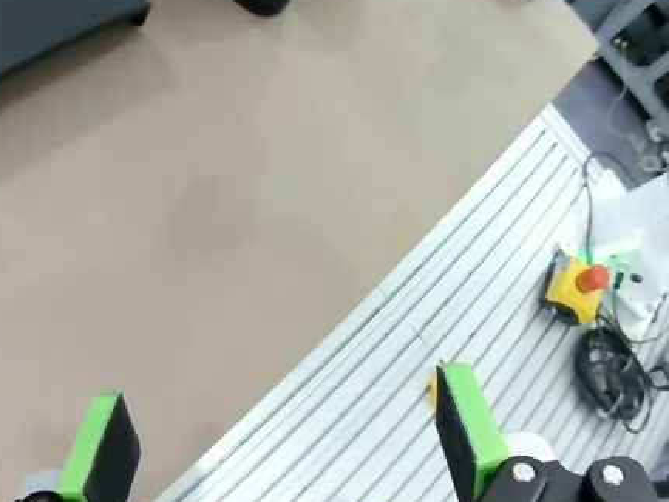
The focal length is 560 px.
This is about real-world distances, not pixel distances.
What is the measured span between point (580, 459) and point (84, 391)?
72.0 centimetres

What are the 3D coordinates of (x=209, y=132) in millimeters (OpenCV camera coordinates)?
(-125, -120, 546)

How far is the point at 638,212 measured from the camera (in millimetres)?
800

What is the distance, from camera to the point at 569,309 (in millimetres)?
806

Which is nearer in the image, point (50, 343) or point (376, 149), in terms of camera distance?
point (50, 343)

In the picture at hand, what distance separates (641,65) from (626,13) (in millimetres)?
329

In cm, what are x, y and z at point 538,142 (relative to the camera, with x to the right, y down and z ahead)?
(36.0, -18.6, 93.3)

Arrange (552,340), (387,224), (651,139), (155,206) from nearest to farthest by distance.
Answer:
(155,206), (387,224), (552,340), (651,139)

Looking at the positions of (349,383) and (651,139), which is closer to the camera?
(349,383)

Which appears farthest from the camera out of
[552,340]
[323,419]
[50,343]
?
[552,340]

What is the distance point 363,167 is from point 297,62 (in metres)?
0.144

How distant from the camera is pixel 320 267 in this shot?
54.9 centimetres

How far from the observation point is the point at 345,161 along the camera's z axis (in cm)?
59.8

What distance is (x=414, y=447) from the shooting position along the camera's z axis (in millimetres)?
683

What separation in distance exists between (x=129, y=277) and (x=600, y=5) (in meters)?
2.934

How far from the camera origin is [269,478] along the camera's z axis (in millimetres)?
605

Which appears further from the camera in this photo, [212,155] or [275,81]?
[275,81]

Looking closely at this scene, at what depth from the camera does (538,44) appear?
0.808 meters

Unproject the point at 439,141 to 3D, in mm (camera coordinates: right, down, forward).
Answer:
(127, -130, 658)

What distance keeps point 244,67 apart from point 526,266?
0.517 m

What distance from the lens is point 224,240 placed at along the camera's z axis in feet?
1.706

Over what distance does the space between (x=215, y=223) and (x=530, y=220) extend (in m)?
0.551

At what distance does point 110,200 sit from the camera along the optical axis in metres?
0.487
